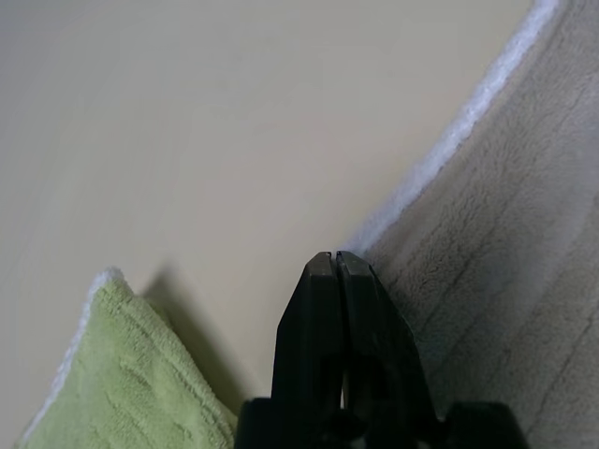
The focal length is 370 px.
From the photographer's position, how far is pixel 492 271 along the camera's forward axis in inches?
4.64

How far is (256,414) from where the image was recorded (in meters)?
0.057

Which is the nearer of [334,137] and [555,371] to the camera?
[555,371]

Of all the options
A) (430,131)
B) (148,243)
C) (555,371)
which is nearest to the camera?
(555,371)

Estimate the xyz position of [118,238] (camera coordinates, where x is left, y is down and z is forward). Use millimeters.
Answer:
(134, 9, 271)

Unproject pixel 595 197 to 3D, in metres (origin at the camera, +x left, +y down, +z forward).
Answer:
(-0.093, -0.009, 0.114)

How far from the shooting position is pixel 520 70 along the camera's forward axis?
12.7cm

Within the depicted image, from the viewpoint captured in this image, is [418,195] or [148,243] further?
[148,243]

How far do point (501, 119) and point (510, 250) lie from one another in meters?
0.046

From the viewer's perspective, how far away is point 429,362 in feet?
0.391

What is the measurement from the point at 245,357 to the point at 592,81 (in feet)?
0.583

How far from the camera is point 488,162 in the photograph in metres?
0.125

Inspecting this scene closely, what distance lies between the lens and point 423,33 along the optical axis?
0.181 metres

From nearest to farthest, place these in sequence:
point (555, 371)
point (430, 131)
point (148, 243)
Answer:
point (555, 371) < point (430, 131) < point (148, 243)

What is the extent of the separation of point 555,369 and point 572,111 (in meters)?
0.080

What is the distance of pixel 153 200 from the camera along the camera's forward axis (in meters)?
0.261

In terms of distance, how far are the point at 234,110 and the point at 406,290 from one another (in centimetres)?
17.0

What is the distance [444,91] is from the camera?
167 mm

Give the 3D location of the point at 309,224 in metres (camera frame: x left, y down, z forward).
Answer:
(-0.005, -0.001, 0.186)

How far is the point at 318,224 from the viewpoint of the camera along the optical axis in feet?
0.599

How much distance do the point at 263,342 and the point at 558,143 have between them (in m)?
0.146

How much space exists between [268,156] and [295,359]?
0.513ft

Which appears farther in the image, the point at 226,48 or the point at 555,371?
the point at 226,48
